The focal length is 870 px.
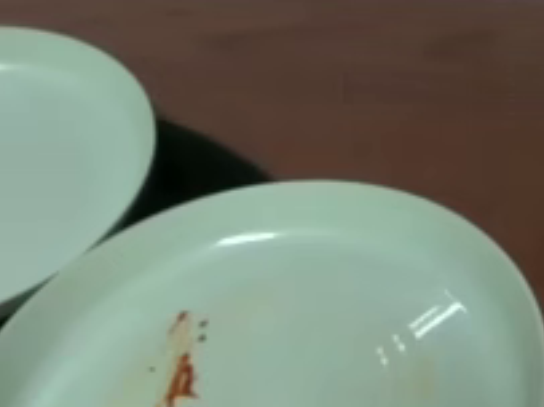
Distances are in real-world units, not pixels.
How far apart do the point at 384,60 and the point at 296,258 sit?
8.72 inches

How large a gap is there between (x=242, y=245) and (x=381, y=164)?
0.12 meters

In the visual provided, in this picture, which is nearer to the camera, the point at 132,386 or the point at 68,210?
the point at 132,386

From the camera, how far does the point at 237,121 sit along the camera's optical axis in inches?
18.15

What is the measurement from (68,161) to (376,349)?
177 millimetres

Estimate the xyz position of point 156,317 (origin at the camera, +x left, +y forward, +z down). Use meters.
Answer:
(0.040, 0.317, 0.039)

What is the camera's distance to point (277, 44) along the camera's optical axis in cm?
52.8

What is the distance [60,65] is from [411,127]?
179mm

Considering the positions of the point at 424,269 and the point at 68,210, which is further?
the point at 68,210

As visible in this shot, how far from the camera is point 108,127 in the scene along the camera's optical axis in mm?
403

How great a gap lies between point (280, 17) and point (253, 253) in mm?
275

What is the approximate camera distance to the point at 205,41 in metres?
0.54

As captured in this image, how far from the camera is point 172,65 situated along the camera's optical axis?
51.4 cm

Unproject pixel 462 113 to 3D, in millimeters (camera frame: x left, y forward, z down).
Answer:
(-102, 456, -48)

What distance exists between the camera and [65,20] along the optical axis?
1.860 feet

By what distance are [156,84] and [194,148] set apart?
8.7cm

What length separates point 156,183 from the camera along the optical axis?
0.40 m

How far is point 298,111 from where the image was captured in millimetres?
466

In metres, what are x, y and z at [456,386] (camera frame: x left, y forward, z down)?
(-0.060, 0.284, 0.058)

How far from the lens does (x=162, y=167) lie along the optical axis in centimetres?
40.9
